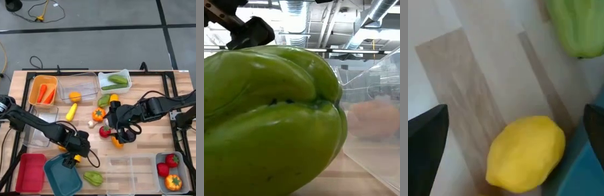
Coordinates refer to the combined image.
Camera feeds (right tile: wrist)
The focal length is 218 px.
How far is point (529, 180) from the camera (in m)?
0.153
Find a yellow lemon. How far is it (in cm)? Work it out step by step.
Location: (524, 153)
Edge pixels: (499, 134), (549, 173)
Size in the image = sqrt((549 - 499)^2 + (173 - 134)^2) = 63 px
True size: about 4.6 cm
Depth = focal length * true size / size in the image = 218 * 4.6 / 63 = 15.9 cm
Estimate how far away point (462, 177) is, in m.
0.192
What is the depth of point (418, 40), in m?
0.194
